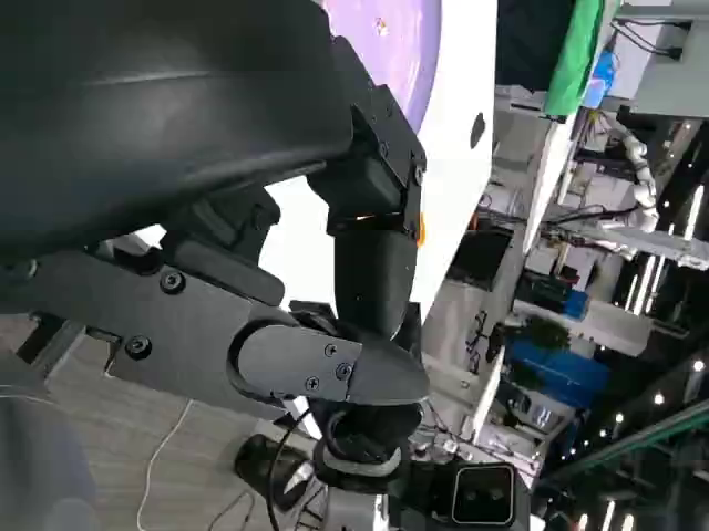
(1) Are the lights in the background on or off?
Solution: On
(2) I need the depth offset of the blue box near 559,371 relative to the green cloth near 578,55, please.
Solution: It's 3.77m farther away.
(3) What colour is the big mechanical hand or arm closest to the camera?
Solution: Black
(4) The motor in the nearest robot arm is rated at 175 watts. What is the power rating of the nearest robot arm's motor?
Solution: 175 watts
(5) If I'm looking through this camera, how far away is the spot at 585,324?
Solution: Depth: 4.58m.
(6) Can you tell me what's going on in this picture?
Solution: A black robot arm or gripper fills the left side in front of a white table with a round purple plate-like item, with a cluttered workshop or lab turned sideways in the background.
